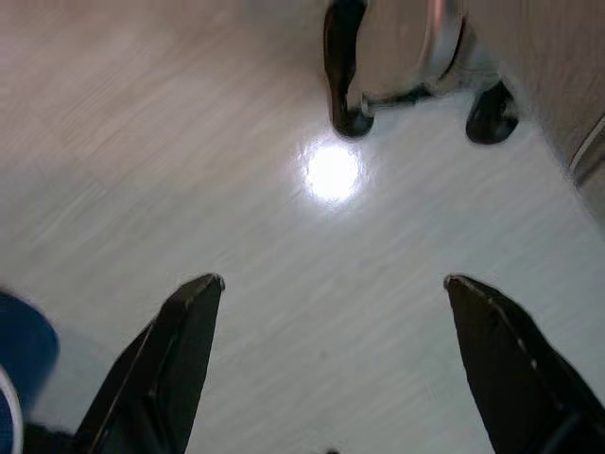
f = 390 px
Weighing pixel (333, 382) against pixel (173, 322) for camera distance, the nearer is pixel (173, 322).
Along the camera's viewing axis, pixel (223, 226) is 587 mm out.
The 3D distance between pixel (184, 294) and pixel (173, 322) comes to 10 mm.
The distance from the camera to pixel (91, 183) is 545 mm.
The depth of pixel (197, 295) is 90 mm.
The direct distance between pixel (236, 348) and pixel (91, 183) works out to 348 mm.
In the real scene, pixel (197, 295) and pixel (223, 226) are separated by 507 mm, point to point.
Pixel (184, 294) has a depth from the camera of 89 mm.
